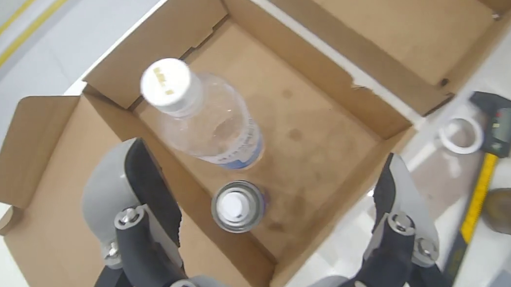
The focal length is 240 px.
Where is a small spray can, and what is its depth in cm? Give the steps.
Position in the image: (237, 207)
Opposite edges: (217, 223), (260, 190)
Size in the image = sqrt((260 - 217)^2 + (223 - 190)^2) = 54 px
Real size ≈ 4.5 cm
Distance from the camera = focal length * real size / size in the image = 240 * 4.5 / 54 = 20.0 cm
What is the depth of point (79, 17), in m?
1.526
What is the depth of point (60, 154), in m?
0.292
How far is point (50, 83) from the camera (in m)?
1.438
